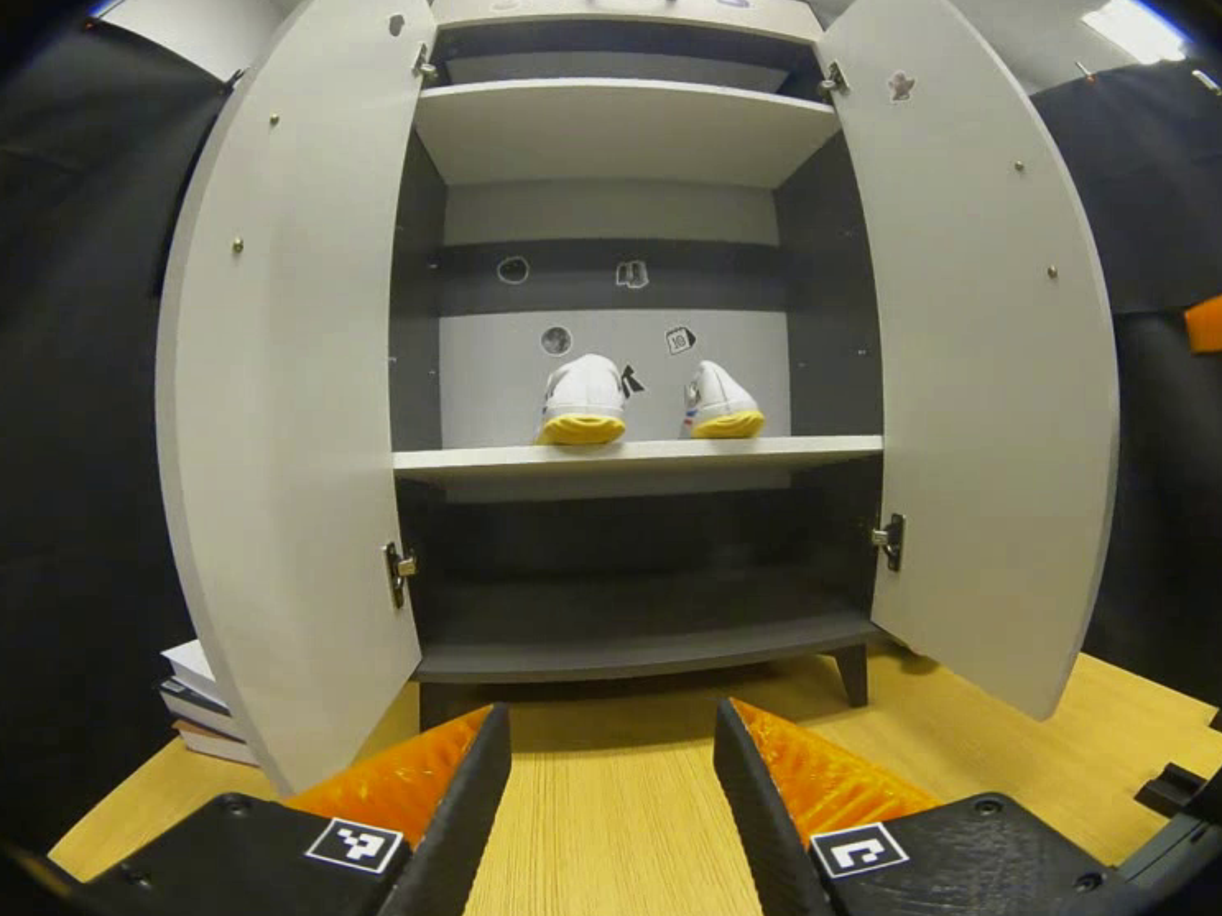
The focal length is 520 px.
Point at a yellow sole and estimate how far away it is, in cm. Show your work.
Position in the image: (576, 430)
Edge pixels: (541, 429), (624, 429)
Apparent span = 624 − 541 = 83 px
Real span ≈ 6.4 cm
Depth = focal length × real span ÷ apparent span = 520 × 6.4 ÷ 83 = 40.1 cm
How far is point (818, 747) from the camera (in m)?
0.11
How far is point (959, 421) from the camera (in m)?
0.36
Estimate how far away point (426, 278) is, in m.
0.56
